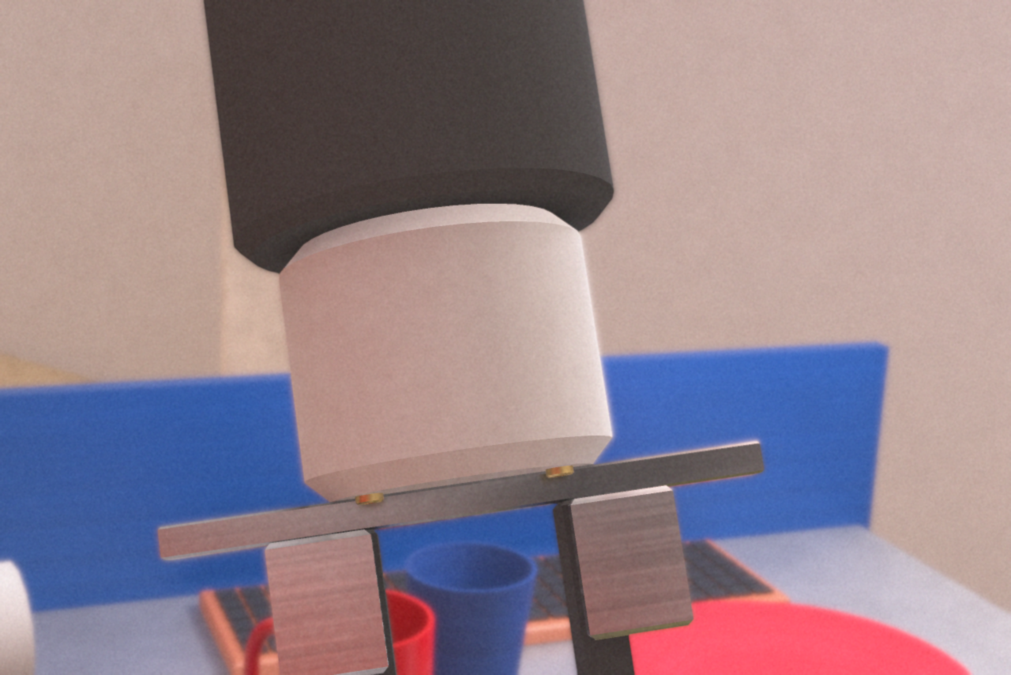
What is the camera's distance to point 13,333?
4.688 m

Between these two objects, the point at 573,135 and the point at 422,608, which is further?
the point at 422,608

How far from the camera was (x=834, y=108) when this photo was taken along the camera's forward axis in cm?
302.3

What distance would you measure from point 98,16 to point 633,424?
334.5cm

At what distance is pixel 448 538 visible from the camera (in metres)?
1.236

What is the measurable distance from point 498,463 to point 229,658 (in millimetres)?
829

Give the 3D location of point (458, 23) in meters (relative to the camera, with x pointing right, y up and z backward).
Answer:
(-0.008, 0.053, -0.256)

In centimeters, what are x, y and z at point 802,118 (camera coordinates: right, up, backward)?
(59.7, 44.1, -306.6)

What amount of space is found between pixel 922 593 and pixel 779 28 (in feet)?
6.612

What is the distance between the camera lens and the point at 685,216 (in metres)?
3.257

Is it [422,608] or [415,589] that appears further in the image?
[415,589]

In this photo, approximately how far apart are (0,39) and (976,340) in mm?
2994

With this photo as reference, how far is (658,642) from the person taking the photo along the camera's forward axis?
1093 mm

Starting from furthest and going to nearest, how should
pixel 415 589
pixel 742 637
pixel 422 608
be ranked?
pixel 742 637 > pixel 415 589 > pixel 422 608

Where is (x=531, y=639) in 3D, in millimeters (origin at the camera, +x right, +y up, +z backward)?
(19, -219, -1105)

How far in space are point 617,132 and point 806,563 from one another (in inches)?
83.84

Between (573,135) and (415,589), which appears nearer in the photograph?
(573,135)

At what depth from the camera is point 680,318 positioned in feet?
10.845

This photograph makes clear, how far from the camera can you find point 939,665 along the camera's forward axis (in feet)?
3.509

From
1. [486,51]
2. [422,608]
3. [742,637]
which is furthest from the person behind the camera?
[742,637]

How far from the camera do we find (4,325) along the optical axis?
470.7 centimetres

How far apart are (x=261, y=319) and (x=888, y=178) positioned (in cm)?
139.9

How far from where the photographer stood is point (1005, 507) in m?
2.952
